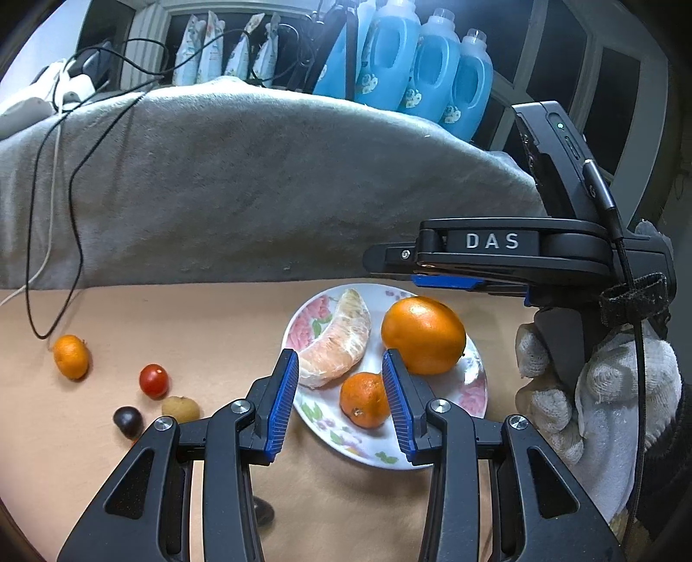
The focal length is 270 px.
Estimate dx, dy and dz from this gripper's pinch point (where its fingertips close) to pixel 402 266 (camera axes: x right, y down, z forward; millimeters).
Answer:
(35, -46, 17)

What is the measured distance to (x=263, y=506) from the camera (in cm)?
11.0

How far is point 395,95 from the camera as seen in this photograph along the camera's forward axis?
0.385 m

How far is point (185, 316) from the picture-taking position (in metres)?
0.215

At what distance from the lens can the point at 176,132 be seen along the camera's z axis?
0.147 m

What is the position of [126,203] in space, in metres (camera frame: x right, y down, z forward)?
(-0.184, -0.072, 0.165)

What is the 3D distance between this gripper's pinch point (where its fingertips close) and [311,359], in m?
0.052

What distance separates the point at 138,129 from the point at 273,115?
11.0 cm

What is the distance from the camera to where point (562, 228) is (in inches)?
2.70

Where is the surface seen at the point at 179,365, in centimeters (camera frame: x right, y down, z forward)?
(-12.9, 6.3, 17.9)

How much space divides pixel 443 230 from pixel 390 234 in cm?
18.3

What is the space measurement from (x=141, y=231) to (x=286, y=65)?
0.573 metres

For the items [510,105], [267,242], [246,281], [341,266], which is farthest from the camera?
[510,105]

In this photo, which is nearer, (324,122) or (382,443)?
(382,443)

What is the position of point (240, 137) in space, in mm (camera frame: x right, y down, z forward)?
(-76, -113, 169)

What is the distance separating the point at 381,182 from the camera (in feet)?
0.766

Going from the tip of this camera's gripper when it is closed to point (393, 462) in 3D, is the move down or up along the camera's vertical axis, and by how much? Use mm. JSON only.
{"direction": "down", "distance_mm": 75}

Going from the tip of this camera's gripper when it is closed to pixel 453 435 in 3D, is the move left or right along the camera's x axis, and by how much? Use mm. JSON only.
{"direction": "right", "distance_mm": 32}

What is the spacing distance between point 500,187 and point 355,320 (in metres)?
0.248

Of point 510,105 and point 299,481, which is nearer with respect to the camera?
point 299,481

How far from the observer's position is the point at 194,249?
0.222 metres

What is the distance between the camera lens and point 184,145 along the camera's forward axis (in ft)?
0.513

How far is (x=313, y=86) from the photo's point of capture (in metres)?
0.312

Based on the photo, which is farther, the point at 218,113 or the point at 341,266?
the point at 341,266

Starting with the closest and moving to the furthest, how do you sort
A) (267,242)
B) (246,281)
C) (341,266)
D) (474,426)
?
(474,426), (267,242), (246,281), (341,266)

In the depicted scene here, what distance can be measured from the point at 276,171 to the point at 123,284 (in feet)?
0.664

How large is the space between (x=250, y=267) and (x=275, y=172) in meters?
0.102
